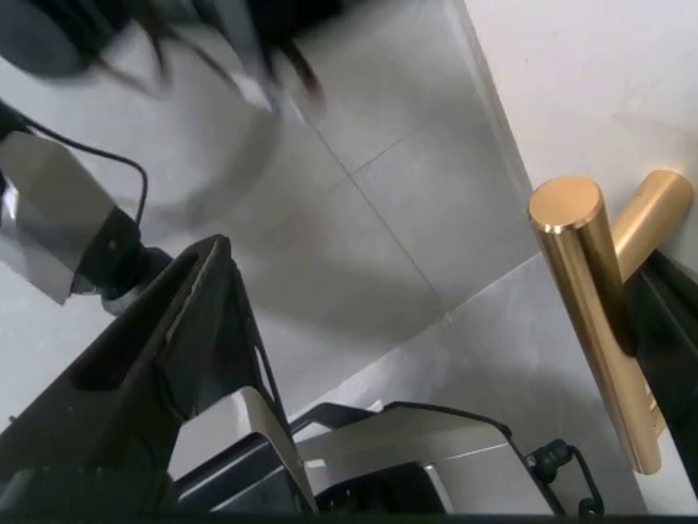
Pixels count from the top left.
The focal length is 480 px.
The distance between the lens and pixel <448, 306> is 896 millimeters.
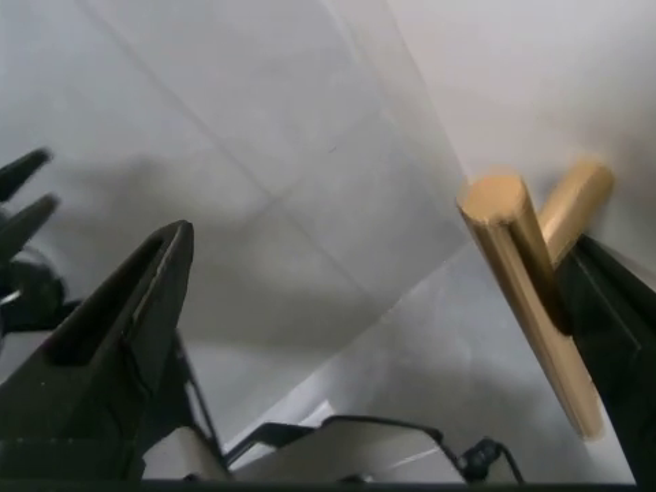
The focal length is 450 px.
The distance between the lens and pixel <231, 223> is 662 millimeters.
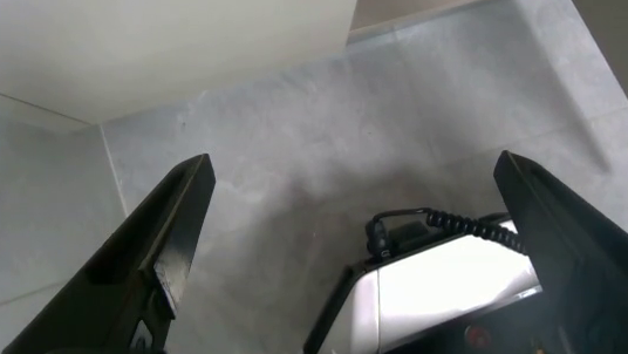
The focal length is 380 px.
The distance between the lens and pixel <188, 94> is 568 millimeters.
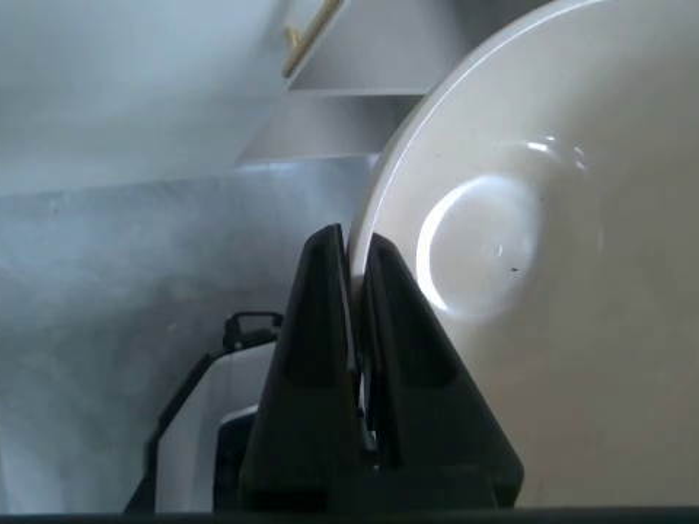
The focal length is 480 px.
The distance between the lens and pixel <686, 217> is 158 millimeters.
